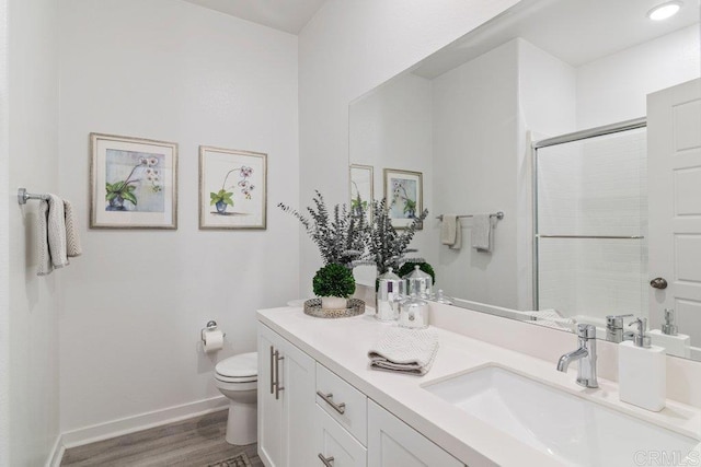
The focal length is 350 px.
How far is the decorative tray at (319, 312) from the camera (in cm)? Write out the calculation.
Endpoints: (303, 308), (365, 308)
Physical size ≈ 30.6 cm
Size in pixels = 365 - 303 = 62 px
Depth = focal length · physical size / size in pixels = 350 · 30.6 / 62 = 172.7 cm
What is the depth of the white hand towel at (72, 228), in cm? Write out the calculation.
Endpoints: (68, 200), (72, 257)
Physical size ≈ 27.5 cm
Size in pixels = √((72 - 68)² + (257 - 200)²) = 57 px
Depth = focal length · physical size / size in pixels = 350 · 27.5 / 57 = 168.9 cm
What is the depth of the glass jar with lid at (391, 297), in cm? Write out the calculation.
Endpoints: (390, 268), (386, 321)
Physical size ≈ 24.3 cm
Size in pixels = √((390 - 386)² + (321 - 268)²) = 53 px
Depth = focal length · physical size / size in pixels = 350 · 24.3 / 53 = 160.5 cm
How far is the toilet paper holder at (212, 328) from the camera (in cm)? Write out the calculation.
Endpoints: (200, 334), (225, 334)
Physical size ≈ 17.2 cm
Size in pixels = 225 - 200 = 25 px
Depth = focal length · physical size / size in pixels = 350 · 17.2 / 25 = 240.8 cm
